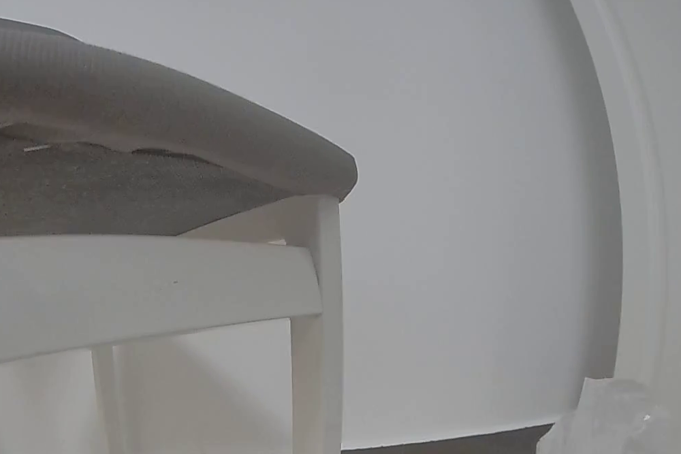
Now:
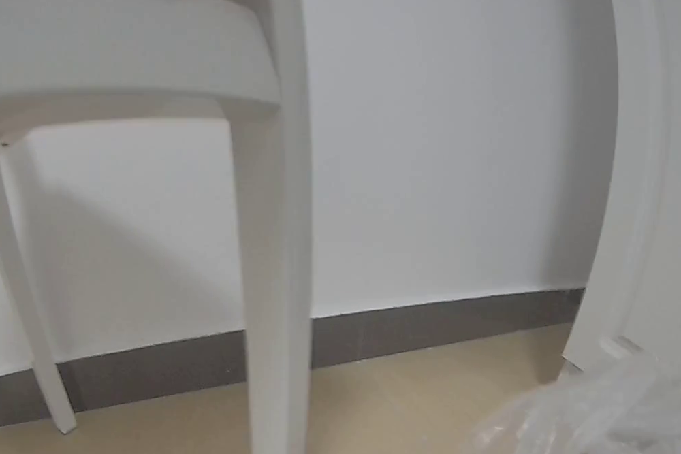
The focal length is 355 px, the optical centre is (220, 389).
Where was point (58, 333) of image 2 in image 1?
[132, 439]
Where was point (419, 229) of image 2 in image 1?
[454, 370]
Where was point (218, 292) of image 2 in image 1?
[274, 420]
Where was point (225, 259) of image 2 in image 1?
[281, 393]
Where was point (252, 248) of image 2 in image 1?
[302, 400]
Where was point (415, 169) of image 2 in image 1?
[449, 317]
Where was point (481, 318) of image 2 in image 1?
[517, 450]
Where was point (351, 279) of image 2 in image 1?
[392, 415]
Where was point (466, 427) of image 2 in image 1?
out of view
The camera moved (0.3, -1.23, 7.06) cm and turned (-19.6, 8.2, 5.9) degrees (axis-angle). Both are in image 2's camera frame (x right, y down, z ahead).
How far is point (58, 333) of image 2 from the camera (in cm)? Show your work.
Match in image 1: (132, 439)
Lens distortion: too large to triangulate
Estimated depth ≈ 47.8 cm
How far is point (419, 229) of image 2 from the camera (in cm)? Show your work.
Match in image 1: (454, 370)
Lens distortion: too large to triangulate
Estimated depth ≈ 47.9 cm
